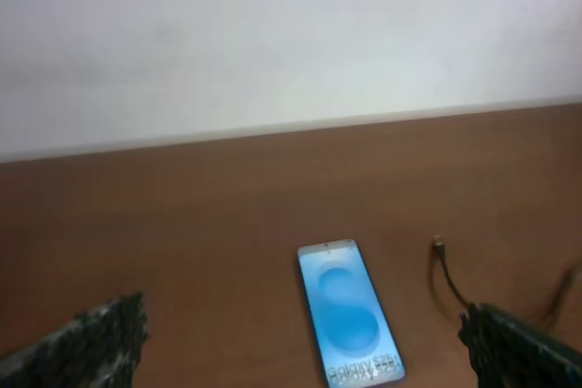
Q: fingertip offset to the phone at x=359, y=354 in gripper frame, in inches? No need to be exact. Say it as you would aloud.
Answer: two inches right, then eight inches down, then six inches forward
